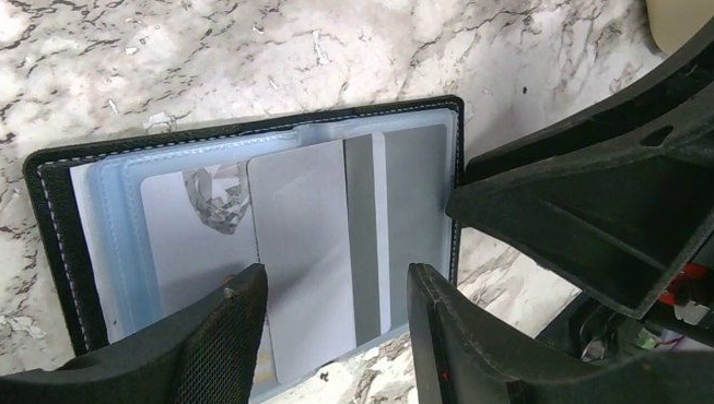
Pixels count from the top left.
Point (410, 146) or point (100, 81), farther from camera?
point (410, 146)
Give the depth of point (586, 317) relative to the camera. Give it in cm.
roughly 31.6 cm
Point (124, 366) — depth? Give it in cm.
roughly 7.0 cm
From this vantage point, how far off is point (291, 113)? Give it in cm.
roughly 16.2 cm
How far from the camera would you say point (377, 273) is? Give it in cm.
roughly 20.1 cm
